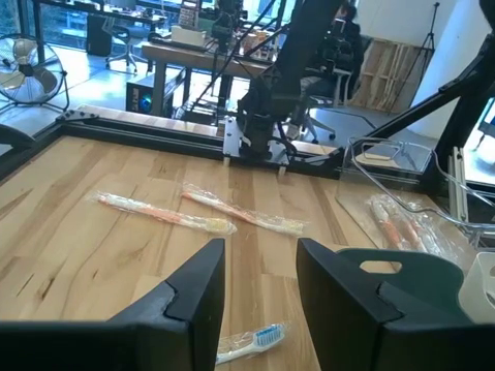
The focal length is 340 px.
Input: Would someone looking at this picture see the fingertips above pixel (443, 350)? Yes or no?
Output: yes
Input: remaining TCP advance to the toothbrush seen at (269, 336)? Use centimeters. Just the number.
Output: 13.8
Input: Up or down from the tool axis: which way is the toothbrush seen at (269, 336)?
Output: down
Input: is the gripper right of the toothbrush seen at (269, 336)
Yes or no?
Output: no
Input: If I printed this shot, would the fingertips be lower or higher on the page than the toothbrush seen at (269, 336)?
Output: higher
